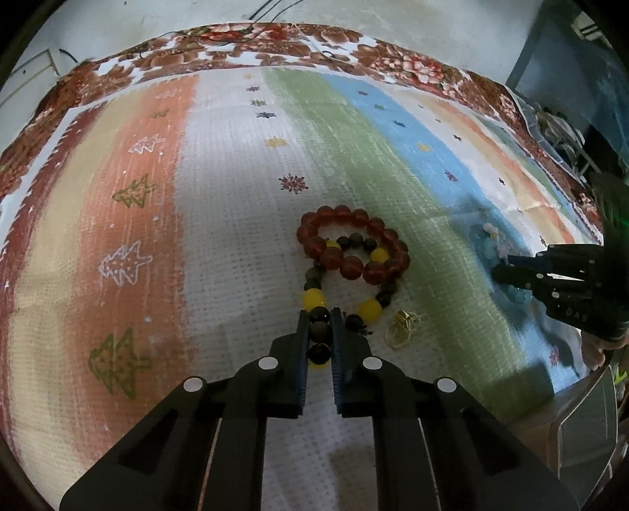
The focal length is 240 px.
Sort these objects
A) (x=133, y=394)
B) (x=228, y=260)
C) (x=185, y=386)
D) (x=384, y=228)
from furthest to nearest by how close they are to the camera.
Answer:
(x=384, y=228) > (x=228, y=260) > (x=133, y=394) > (x=185, y=386)

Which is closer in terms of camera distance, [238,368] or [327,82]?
[238,368]

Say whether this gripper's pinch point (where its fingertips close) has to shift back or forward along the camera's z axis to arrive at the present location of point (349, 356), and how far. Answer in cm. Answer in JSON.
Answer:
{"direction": "back", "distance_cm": 5.2}

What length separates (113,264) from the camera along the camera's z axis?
11.5 centimetres

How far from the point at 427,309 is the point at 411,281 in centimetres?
2.2

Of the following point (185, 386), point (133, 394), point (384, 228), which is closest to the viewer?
point (185, 386)

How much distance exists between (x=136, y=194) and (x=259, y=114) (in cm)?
16.6

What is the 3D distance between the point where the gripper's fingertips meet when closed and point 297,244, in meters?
0.051

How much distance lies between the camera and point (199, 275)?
12.7 centimetres

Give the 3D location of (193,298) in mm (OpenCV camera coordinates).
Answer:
(-69, 21, 119)

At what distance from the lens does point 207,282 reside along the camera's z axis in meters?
0.126

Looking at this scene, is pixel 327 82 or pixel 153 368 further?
pixel 327 82

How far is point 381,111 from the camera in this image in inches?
12.44

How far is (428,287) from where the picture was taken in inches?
6.05

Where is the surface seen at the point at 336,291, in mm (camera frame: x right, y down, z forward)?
(10, 19, 140)

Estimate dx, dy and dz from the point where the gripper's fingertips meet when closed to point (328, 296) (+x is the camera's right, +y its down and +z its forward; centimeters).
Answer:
(0.6, -1.3, 0.7)

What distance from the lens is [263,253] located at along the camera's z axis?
0.475 feet

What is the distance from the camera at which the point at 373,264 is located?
145mm

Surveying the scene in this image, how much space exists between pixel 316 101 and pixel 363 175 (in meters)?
0.171

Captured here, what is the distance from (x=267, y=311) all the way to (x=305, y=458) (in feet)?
0.261

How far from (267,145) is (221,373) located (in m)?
0.192

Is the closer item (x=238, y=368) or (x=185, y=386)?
(x=185, y=386)

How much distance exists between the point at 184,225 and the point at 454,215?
0.231m

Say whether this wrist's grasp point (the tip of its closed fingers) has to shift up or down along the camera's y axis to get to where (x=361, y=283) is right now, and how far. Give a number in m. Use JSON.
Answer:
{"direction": "up", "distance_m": 0.020}

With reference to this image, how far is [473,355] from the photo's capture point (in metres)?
0.131

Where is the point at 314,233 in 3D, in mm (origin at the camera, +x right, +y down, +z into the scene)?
(-3, -17, 154)

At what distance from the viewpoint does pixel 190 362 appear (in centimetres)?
10.0
